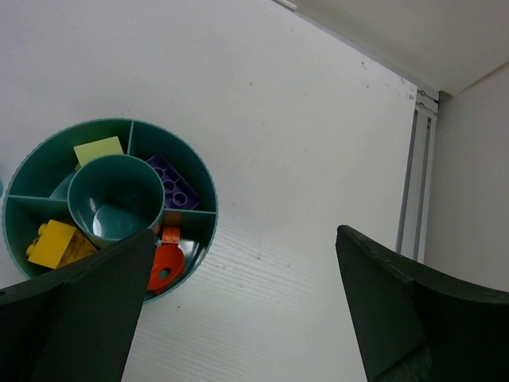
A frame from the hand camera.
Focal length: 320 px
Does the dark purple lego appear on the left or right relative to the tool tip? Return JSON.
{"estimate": "left"}
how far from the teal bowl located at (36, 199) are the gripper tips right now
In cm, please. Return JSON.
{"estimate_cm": 16.2}
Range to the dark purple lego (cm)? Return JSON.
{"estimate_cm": 29.7}
